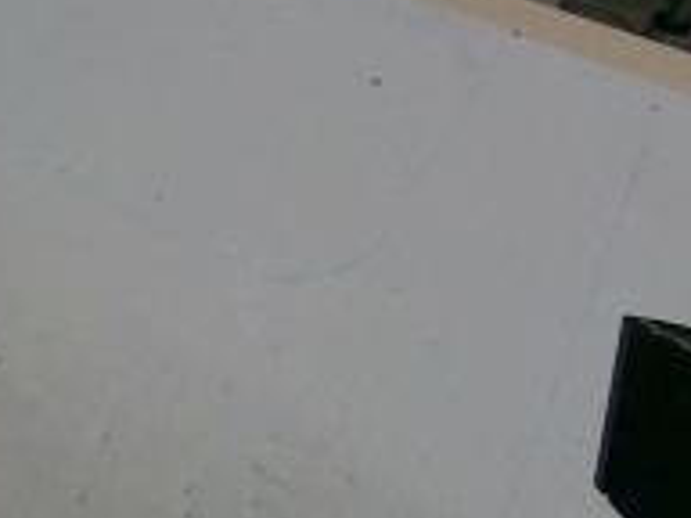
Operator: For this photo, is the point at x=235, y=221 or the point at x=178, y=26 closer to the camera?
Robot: point at x=235, y=221
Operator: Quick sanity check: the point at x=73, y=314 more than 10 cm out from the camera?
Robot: yes
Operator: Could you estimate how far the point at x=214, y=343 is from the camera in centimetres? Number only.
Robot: 24.2
